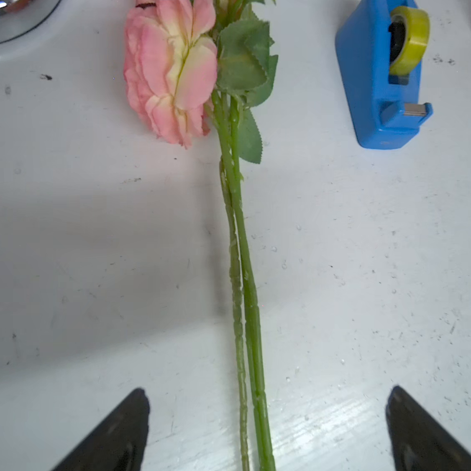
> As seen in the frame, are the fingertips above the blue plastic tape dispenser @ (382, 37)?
no
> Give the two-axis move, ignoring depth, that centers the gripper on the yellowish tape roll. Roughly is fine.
12 cm to the right and 13 cm up
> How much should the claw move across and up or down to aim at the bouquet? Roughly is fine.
3 cm to the left and 10 cm up
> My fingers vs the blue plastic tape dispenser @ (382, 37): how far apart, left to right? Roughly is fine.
10 cm to the right
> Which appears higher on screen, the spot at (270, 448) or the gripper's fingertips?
the gripper's fingertips
